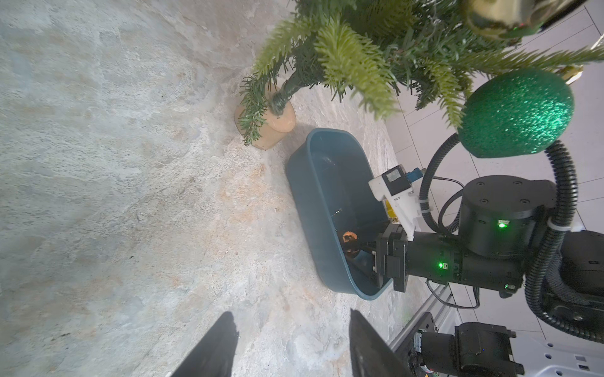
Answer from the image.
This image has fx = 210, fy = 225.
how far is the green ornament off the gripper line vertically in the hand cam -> In the tool frame, the up-or-down offset from the tool line to the green ornament is 73 millimeters up.
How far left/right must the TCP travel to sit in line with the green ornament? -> Seen from the wrist camera, the green ornament is offset from the fingertips by 157 millimeters right.
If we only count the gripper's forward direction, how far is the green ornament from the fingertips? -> For the fingertips to be even with the green ornament, the arm must advance 94 millimeters.
